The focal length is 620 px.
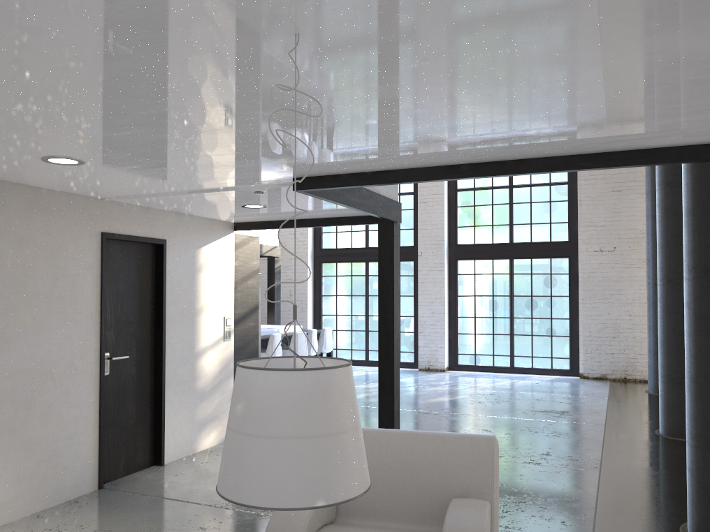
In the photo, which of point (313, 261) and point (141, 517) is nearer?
point (141, 517)

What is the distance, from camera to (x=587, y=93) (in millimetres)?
2343

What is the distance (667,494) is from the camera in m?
4.68

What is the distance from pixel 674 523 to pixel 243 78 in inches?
156

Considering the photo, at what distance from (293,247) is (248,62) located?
11.5 meters

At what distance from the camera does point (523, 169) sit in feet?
11.4

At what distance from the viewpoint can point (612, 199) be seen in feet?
36.2

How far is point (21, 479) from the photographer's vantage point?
165 inches

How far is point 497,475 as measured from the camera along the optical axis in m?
3.10

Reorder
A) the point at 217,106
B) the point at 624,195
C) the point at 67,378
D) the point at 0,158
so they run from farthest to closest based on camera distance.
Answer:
the point at 624,195, the point at 67,378, the point at 0,158, the point at 217,106

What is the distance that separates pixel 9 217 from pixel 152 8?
10.2ft

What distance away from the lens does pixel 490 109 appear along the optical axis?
2.54 m

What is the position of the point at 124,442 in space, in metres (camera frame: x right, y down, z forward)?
(-1.93, 1.47, 5.16)

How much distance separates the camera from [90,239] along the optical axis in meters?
4.80

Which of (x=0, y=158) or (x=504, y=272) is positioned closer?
(x=0, y=158)

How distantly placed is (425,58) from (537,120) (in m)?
0.91

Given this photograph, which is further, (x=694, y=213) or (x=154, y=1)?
(x=694, y=213)

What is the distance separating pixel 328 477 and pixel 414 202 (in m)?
11.4

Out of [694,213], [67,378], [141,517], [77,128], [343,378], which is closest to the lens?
[343,378]

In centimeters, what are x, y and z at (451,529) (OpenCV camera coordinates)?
(41, 112, 260)

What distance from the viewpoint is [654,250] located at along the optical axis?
9486mm

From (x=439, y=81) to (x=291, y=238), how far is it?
11468 millimetres

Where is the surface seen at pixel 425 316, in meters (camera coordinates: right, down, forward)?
(1.40, 1.01, 12.29)
